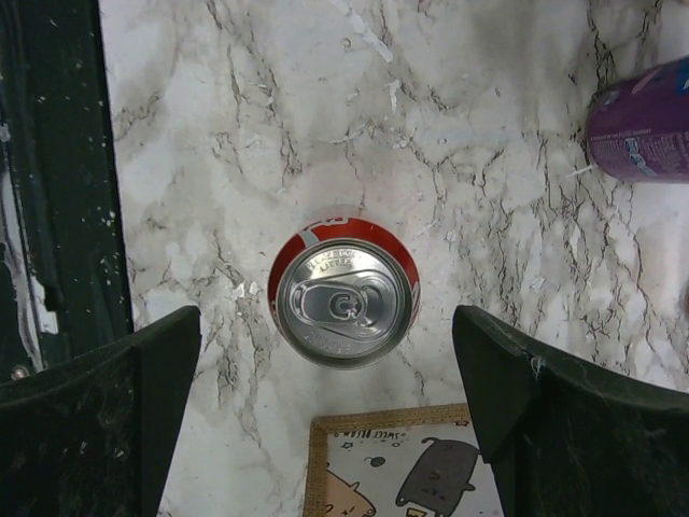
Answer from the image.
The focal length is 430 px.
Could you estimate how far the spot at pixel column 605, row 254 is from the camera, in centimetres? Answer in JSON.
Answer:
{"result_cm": 28.2}
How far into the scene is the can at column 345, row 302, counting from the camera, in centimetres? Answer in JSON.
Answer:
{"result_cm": 16.6}
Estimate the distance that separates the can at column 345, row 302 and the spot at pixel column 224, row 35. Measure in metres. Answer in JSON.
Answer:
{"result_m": 0.189}
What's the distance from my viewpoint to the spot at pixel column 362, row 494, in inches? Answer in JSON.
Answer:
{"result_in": 9.4}
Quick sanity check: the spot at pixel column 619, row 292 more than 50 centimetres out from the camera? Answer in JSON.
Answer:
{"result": false}
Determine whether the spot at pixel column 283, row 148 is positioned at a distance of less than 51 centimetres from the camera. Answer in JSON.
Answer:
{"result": true}
